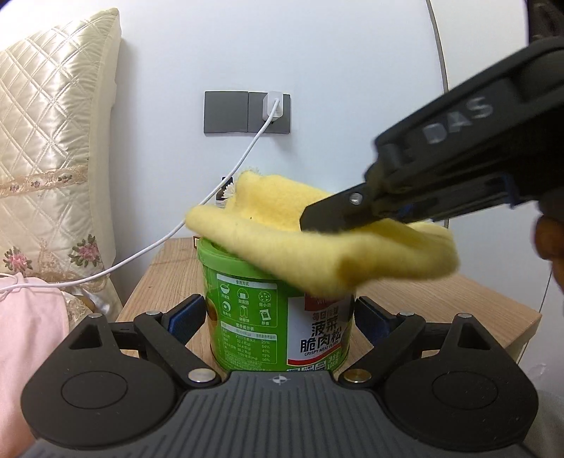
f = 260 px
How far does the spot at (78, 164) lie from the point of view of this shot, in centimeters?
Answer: Its depth is about 28.4 centimeters.
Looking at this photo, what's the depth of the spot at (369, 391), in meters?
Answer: Roughly 0.053 meters.
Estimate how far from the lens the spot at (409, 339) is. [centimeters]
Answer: 7.4 centimeters.
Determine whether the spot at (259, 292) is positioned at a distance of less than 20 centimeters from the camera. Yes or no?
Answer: yes
